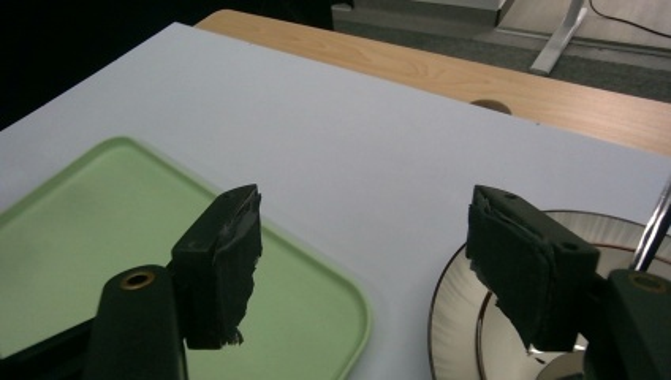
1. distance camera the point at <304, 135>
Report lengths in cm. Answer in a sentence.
From where the picture was taken, the point at <304, 135> is about 36.6cm away.
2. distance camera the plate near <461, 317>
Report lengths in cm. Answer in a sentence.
From where the picture was taken, the plate near <461, 317> is about 21.4cm away.
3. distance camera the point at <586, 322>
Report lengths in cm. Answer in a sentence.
From where the picture was taken, the point at <586, 322> is about 6.7cm away.
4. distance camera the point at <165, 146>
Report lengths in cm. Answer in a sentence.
From where the picture was taken, the point at <165, 146> is about 39.5cm away.
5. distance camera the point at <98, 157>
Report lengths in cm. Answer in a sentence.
From where the picture was taken, the point at <98, 157> is about 40.0cm away.
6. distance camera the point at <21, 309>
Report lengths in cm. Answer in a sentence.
From where the picture was taken, the point at <21, 309> is about 29.4cm away.
